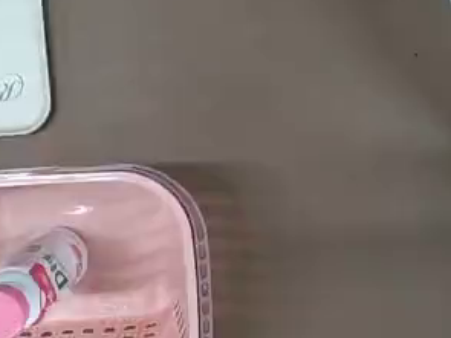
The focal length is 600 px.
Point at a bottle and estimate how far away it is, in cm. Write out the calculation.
Position in the image: (42, 271)
Opposite edges: (6, 262), (50, 306)
Size in pixels = sqrt((50 - 6)**2 + (306 - 262)**2) = 62 px
Real size ~ 5.1 cm
Depth = focal length * real size / size in pixels = 600 * 5.1 / 62 = 49.4 cm
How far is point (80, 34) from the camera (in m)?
0.602
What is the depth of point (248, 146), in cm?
61.9
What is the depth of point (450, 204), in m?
0.628
